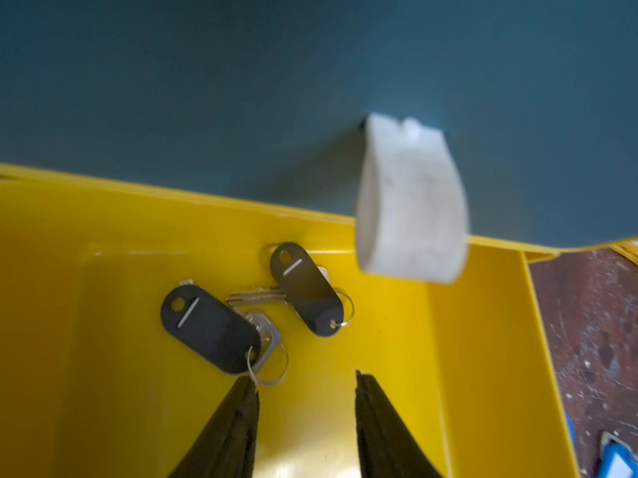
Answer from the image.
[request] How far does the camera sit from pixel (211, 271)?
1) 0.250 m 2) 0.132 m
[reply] 2
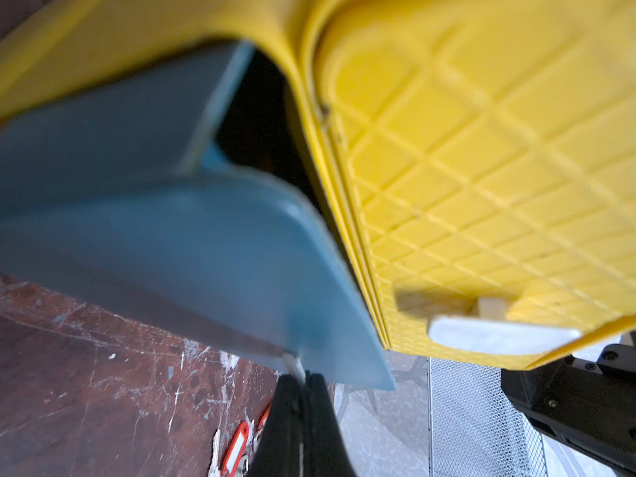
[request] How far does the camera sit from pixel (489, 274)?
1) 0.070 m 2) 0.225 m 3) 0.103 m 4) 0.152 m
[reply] 1
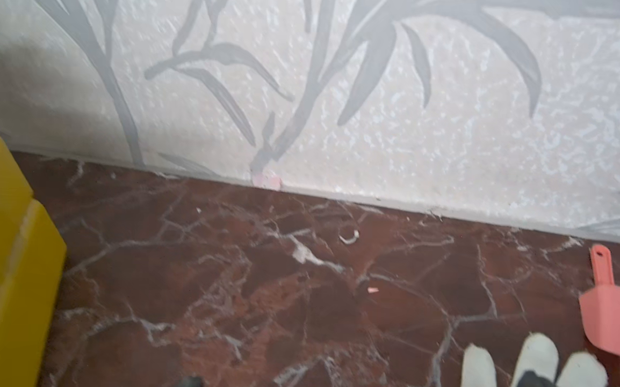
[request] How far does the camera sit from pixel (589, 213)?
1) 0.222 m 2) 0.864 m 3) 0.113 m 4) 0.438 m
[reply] 4
